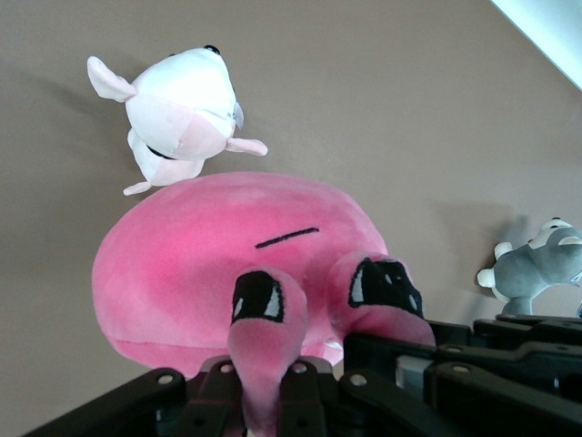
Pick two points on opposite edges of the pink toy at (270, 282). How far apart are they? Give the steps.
Physical span ≈ 13.9 cm
Opposite edges: (135, 359), (372, 224)
Span in the image = √((372 - 135)² + (359 - 224)²) = 273 px
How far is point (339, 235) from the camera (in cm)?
18.1
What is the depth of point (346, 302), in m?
0.15
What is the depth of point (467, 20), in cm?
60.9
